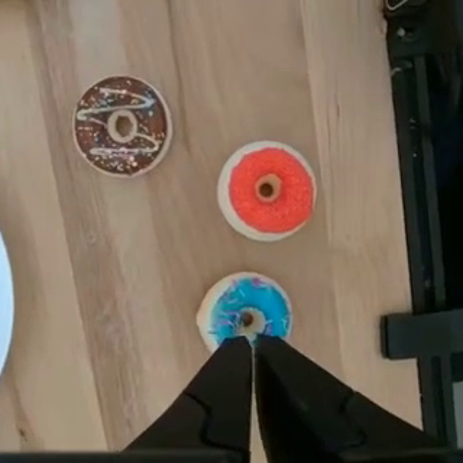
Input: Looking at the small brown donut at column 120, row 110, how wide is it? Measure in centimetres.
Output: Looks like 4.7 cm.
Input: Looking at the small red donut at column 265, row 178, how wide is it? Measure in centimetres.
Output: Looks like 4.7 cm.
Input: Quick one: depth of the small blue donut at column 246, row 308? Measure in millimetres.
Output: I'd estimate 244 mm.
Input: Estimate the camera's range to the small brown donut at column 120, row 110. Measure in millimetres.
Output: 227 mm from the camera.
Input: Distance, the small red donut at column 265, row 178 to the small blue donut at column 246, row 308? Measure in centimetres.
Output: approx 6.7 cm
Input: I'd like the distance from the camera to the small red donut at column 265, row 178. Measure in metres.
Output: The small red donut at column 265, row 178 sits about 0.232 m away.
